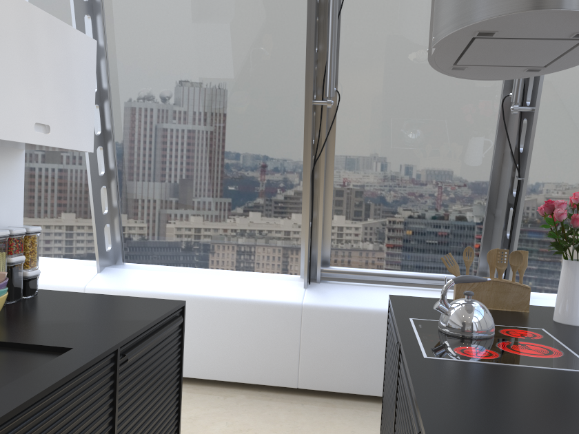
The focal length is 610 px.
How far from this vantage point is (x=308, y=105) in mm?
4146

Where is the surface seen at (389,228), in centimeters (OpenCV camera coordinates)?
(71, 8, 438)

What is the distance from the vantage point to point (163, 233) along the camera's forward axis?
463cm

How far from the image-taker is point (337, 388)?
4068mm

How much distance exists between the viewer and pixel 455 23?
202 cm

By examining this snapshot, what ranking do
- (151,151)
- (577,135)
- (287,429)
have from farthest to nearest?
(151,151), (577,135), (287,429)

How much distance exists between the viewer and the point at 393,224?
437 cm

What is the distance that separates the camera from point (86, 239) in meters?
4.73

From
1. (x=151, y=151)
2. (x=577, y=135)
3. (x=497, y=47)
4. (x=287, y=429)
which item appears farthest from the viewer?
(x=151, y=151)

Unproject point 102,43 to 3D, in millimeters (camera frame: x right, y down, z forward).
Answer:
(-1287, -1196, 4189)

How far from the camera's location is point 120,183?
14.9 ft

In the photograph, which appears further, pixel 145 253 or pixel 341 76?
pixel 145 253

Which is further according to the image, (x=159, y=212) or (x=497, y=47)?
(x=159, y=212)

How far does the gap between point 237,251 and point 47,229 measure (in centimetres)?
152

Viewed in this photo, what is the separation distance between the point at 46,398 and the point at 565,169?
11.8ft

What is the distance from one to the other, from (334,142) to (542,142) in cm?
136

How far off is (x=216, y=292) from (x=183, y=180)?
874 millimetres

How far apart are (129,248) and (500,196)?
273cm

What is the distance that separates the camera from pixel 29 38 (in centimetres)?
225

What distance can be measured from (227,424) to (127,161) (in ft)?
6.71

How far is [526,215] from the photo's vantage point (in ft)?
13.9

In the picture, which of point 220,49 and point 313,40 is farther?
point 220,49

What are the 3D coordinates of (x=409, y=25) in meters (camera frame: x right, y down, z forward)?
(0.76, -1.22, 3.93)
